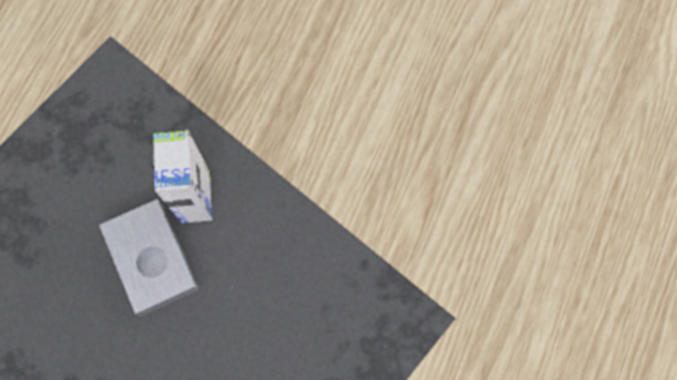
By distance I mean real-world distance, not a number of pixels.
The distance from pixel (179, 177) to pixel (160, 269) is 10.6 centimeters.
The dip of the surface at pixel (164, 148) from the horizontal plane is 0 degrees.
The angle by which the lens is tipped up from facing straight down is 16 degrees.
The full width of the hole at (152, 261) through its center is 2.4 centimeters.
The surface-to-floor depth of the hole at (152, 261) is 1.3 centimeters.
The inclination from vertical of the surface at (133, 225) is 90 degrees.
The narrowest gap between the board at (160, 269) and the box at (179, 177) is 0.9 centimeters.
